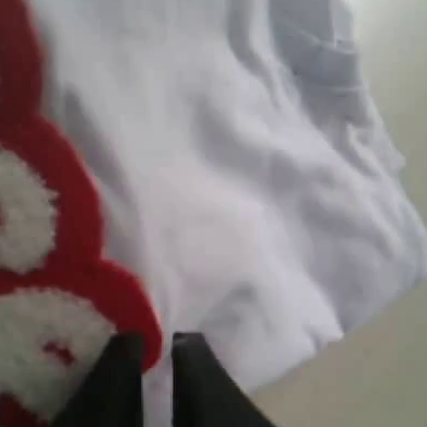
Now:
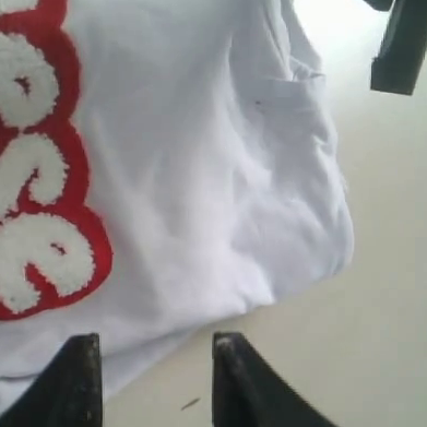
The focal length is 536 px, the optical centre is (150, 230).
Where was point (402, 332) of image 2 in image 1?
out of view
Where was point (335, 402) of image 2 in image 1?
out of view
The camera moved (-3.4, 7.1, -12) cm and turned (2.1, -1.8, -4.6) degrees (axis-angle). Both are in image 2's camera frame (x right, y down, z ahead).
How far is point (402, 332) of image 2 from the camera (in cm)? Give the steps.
Match in image 1: out of view, so can't triangulate
Estimated depth: about 45.3 cm
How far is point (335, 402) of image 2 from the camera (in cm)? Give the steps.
Match in image 1: out of view, so can't triangulate
Estimated depth: about 40.1 cm
